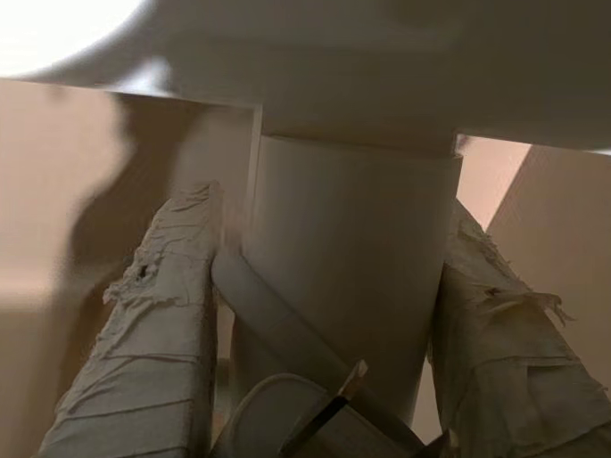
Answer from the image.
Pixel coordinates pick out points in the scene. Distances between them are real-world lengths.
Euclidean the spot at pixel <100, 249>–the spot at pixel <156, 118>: 91mm.
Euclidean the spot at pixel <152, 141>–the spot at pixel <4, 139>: 69mm.
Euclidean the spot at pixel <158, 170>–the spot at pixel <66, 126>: 56mm.
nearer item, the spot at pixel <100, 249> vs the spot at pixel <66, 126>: The spot at pixel <66, 126>.
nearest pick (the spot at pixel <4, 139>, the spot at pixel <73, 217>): The spot at pixel <4, 139>.
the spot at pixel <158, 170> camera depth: 295mm.
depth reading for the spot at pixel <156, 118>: 279mm.
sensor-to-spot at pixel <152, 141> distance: 283mm.
